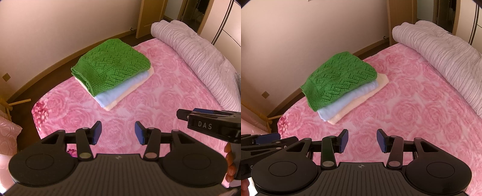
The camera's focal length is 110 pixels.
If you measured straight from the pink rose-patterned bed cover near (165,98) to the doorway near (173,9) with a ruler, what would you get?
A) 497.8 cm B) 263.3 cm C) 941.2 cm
B
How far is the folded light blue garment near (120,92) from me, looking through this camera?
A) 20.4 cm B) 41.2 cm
B
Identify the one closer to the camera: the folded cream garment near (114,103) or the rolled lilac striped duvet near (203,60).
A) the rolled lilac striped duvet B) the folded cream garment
B
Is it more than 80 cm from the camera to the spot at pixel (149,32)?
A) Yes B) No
A
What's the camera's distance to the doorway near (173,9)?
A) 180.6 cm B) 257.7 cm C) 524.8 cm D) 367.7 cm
A
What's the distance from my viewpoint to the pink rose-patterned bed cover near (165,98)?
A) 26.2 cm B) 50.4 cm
B
